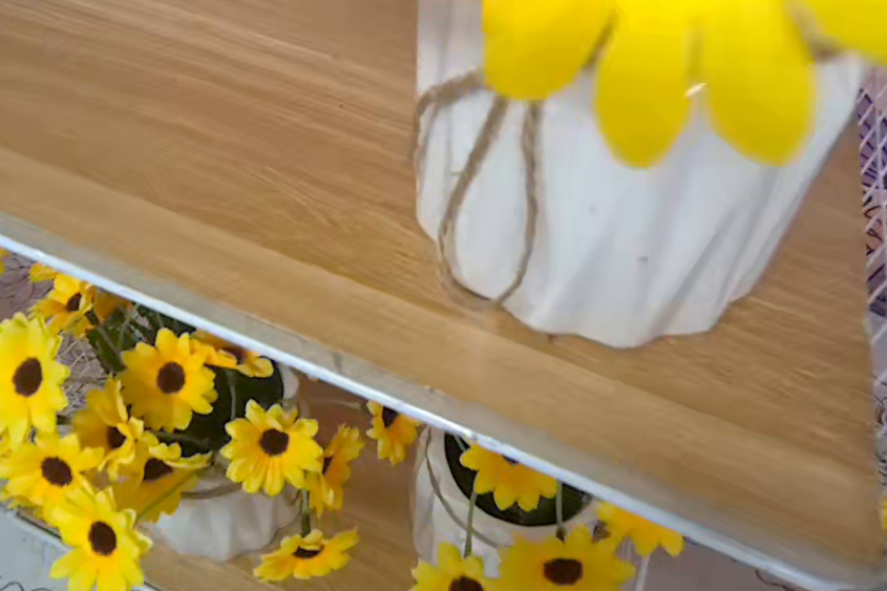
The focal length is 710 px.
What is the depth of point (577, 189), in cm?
12.9
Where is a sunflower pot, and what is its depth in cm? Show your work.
Location: (617, 252)
Edge pixels: (418, 141), (795, 213)
Span in the image = sqrt((795 - 418)^2 + (213 - 141)^2) = 384 px
Physical span ≈ 7.6 cm
Depth = focal length * physical span / span in the image = 710 * 7.6 / 384 = 14.1 cm
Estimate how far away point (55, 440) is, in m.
0.247
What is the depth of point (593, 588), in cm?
21.7
